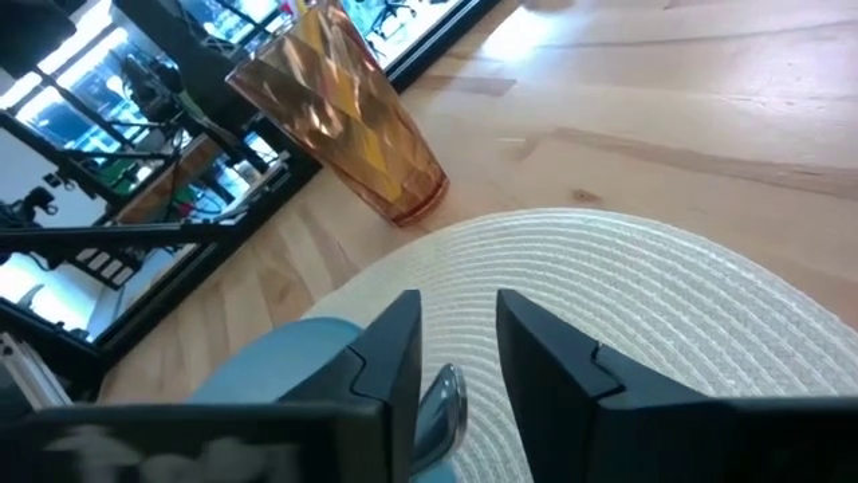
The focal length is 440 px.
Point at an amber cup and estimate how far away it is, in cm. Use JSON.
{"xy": [314, 81], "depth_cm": 26.2}
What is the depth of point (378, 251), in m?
0.342
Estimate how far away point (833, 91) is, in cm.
20.1
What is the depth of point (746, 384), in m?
0.146
